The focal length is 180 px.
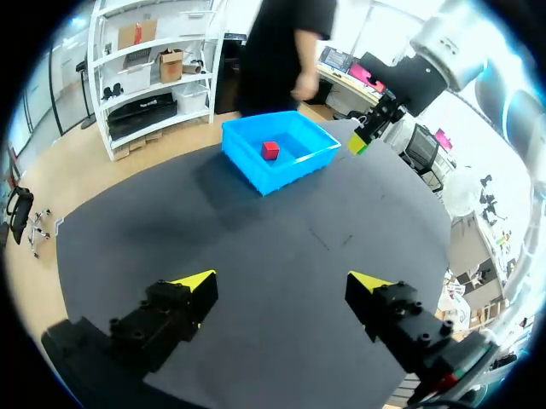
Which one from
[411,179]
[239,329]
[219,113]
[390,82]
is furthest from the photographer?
[219,113]

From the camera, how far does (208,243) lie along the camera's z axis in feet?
0.83

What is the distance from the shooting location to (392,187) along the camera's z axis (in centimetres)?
49.1

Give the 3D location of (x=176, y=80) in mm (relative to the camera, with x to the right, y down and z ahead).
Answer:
(-842, -1027, 978)

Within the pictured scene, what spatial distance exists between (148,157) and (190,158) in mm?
1303

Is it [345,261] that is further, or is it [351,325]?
[345,261]

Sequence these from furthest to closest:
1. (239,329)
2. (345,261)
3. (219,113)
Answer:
1. (219,113)
2. (345,261)
3. (239,329)

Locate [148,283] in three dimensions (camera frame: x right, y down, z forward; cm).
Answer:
(-19.0, 10.7, 18.9)

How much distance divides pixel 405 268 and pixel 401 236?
0.291ft

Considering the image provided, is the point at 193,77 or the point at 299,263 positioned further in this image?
the point at 193,77

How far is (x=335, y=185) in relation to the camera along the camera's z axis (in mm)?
409

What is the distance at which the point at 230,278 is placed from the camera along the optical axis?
9.16 inches

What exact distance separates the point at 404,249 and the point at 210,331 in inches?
17.06

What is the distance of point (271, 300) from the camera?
227 millimetres

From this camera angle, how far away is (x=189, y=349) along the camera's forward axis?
15.3 centimetres

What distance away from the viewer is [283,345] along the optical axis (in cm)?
18.9

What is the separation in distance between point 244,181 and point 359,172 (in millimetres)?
331

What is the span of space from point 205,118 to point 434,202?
2.08 meters

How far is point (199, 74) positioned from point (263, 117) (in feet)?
4.53

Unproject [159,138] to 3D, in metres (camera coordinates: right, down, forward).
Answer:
(-1.150, -0.665, 1.325)

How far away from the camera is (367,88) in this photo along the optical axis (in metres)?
1.96

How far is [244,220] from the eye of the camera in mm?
294
